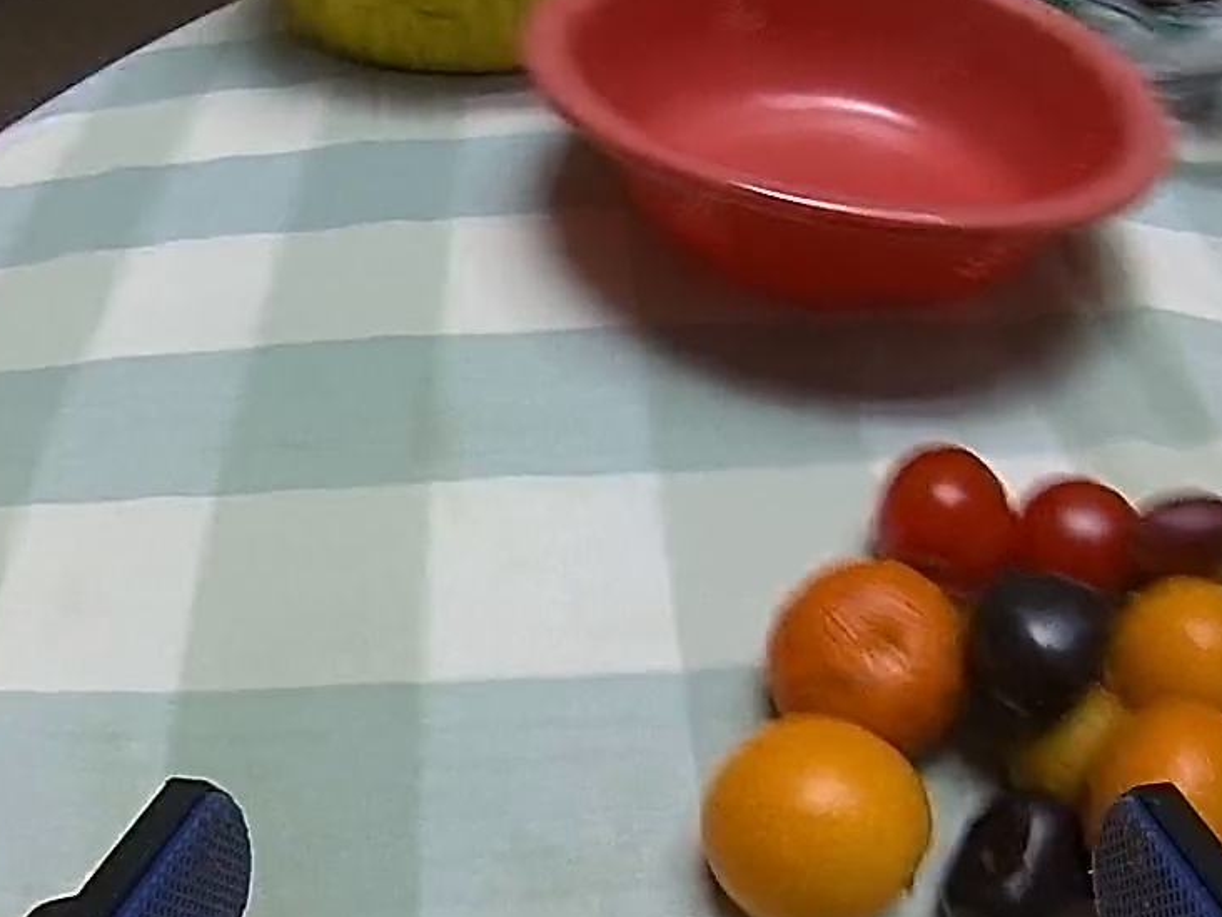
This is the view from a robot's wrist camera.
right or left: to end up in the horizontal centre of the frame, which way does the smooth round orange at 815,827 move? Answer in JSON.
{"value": "left"}
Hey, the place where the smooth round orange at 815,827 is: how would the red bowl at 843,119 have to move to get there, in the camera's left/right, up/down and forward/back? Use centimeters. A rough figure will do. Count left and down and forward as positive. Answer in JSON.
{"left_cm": 4, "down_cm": 19, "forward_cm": -20}
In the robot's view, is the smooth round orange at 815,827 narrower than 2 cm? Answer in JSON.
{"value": false}
